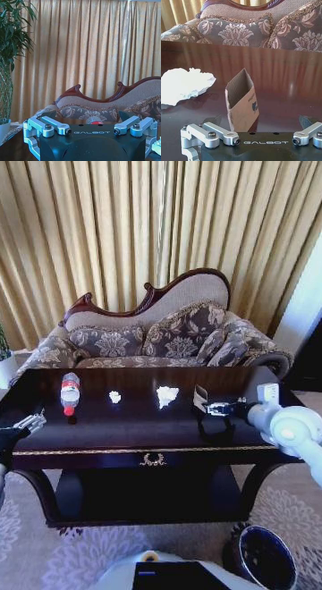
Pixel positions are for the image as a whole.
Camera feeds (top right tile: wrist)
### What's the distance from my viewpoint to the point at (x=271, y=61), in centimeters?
~39.5cm

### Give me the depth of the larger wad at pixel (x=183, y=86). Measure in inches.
~11.7in

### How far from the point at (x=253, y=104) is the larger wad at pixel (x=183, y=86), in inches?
~5.4in

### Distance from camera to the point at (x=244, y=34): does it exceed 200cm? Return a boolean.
False

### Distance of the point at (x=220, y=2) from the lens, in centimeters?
~159.7cm

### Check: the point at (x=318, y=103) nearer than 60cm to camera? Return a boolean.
True

